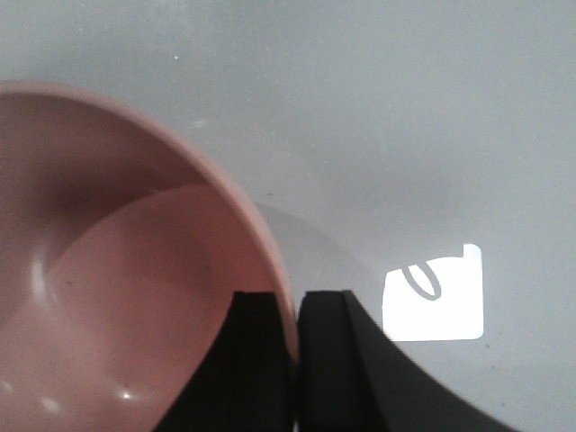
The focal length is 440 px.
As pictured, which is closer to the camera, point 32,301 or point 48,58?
point 32,301

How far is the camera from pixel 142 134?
145 mm

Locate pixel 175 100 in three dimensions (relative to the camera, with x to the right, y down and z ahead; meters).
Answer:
(-0.048, -0.046, 0.195)

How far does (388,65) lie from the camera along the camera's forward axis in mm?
184

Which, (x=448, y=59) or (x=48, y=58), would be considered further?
(x=48, y=58)

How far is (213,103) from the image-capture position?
19.3cm

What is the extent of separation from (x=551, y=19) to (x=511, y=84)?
0.093ft

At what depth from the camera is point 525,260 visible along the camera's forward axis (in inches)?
7.28

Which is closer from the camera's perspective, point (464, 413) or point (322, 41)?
point (464, 413)

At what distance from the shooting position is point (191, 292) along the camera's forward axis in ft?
0.56

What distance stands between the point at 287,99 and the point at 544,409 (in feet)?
0.56

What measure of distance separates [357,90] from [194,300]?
0.353ft

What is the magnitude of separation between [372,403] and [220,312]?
10.1 centimetres

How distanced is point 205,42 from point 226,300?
0.358 feet

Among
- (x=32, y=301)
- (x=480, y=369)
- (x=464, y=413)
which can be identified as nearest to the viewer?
(x=464, y=413)

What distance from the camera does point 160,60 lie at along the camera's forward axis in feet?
0.64

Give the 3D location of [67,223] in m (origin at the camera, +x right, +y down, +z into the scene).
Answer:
(-0.082, 0.007, 0.169)

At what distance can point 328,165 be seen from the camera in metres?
0.19

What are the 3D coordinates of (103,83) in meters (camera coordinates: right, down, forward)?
(-0.081, -0.054, 0.199)

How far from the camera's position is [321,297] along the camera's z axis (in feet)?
0.35

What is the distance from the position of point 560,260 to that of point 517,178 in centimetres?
3.8

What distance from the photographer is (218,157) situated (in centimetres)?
19.6

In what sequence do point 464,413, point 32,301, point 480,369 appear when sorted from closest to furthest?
point 464,413 → point 32,301 → point 480,369
